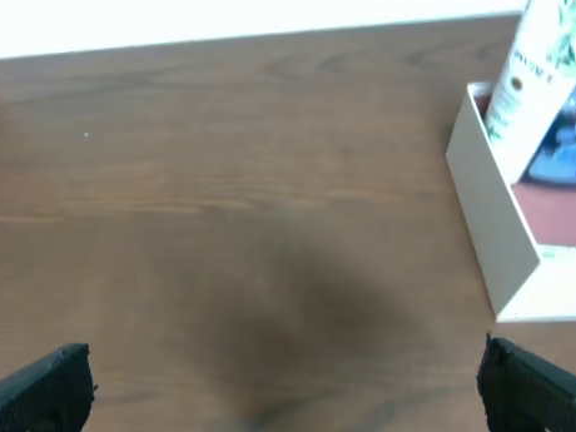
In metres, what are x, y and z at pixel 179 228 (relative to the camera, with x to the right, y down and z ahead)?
(-0.112, 0.013, 0.418)

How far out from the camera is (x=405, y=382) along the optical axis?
0.31 metres

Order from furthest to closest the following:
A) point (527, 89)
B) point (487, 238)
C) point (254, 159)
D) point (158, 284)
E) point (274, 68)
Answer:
point (274, 68)
point (254, 159)
point (158, 284)
point (487, 238)
point (527, 89)

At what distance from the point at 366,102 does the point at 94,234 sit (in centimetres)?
35.5

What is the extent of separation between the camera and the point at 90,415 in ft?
1.02

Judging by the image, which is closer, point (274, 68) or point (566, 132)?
point (566, 132)

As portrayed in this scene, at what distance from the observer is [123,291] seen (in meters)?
0.38

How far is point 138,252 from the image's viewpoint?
403 millimetres

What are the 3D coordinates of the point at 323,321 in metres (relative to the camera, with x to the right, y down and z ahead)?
(0.030, 0.089, 0.344)

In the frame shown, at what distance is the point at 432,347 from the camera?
12.73 inches

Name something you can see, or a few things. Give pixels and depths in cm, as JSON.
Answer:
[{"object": "tube", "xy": [536, 68], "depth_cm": 29.7}]

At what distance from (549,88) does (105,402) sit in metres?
0.41

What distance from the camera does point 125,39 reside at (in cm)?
64.0

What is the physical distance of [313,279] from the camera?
1.209 feet

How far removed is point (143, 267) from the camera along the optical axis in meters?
0.39

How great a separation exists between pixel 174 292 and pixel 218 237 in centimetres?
6.9

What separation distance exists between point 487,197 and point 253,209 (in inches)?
8.60

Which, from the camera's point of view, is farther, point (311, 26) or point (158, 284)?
point (311, 26)
